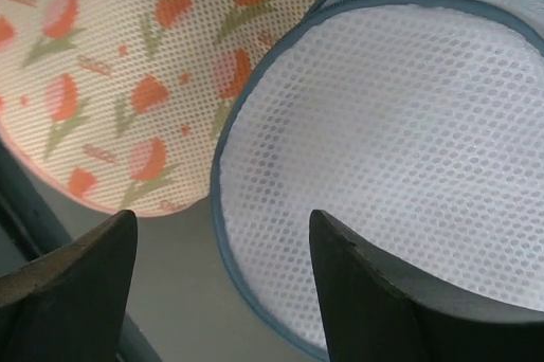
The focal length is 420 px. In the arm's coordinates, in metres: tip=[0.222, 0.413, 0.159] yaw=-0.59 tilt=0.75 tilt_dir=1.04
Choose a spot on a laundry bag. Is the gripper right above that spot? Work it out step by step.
Laundry bag: at (408, 113)
Where the gripper would land: (225, 206)
Gap right in the image ≈ 0.073 m
Gap up in the image ≈ 0.038 m
Image right, in the arm's axes = (cos(yaw), sin(yaw)) = (cos(-0.59), sin(-0.59)) = (0.831, -0.556)
Image up, in the arm's axes = (-sin(yaw), cos(yaw)) = (0.556, 0.831)
Move = gap right × image right + gap up × image up = 0.073 × (0.831, -0.556) + 0.038 × (0.556, 0.831) = (0.082, -0.009) m
Target = tip + move = (0.222, 0.413) + (0.082, -0.009) = (0.304, 0.404) m
Length of the move = √(0.082² + (-0.009)²) = 0.082 m
Lined up (within 0.02 m)? 0.082 ≥ 0.02, so no
